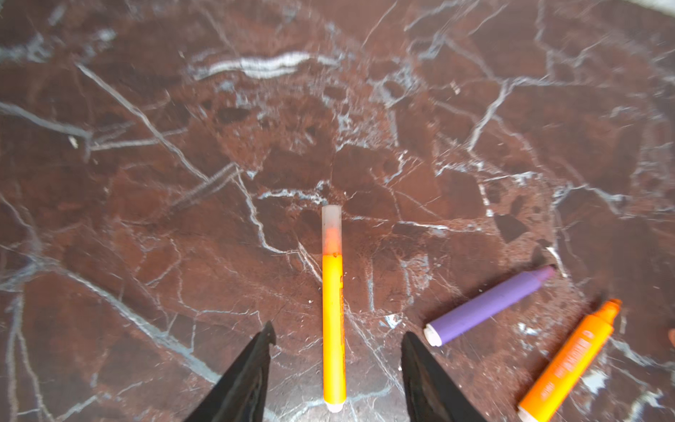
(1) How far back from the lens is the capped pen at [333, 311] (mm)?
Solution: 173 mm
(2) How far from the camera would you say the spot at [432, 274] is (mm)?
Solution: 199 mm
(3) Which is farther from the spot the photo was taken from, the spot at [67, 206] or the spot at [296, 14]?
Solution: the spot at [296, 14]
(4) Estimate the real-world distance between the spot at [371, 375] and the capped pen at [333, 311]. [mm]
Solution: 57 mm
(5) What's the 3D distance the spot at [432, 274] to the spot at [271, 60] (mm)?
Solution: 221 mm
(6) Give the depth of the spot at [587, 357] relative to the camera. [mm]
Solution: 189 mm
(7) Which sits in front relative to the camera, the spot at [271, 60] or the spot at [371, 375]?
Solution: the spot at [371, 375]
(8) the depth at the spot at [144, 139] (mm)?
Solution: 192 mm
